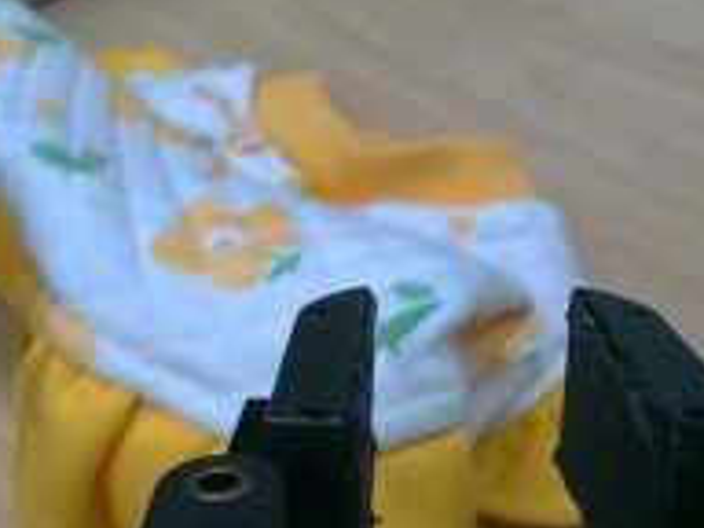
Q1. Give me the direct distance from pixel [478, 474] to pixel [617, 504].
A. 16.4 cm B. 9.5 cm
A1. B. 9.5 cm

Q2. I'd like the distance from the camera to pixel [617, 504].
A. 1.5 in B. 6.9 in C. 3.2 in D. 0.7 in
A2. C. 3.2 in

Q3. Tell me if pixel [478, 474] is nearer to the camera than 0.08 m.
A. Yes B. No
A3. B. No

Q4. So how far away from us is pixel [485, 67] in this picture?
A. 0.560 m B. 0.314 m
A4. B. 0.314 m

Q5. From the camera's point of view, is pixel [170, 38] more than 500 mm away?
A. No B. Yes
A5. A. No

